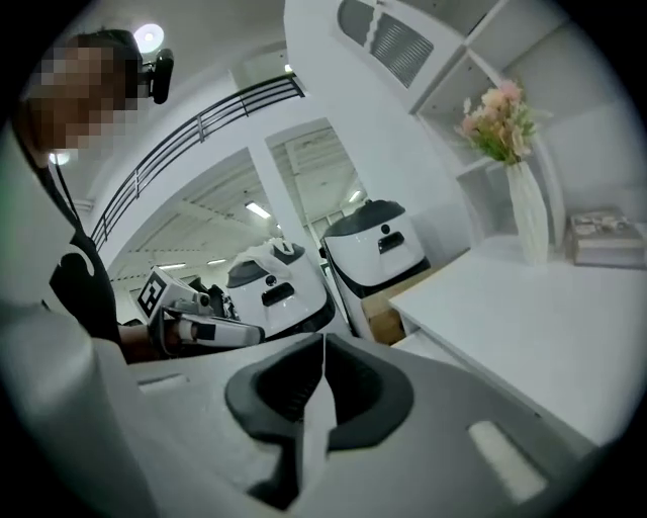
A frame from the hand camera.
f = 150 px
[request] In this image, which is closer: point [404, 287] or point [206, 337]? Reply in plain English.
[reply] I'd say point [206, 337].
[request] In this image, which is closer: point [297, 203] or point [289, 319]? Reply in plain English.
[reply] I'd say point [289, 319].
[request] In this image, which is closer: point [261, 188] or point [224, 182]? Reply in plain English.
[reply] I'd say point [224, 182].
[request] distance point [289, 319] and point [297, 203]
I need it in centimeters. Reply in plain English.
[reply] Straight line: 359.9cm.
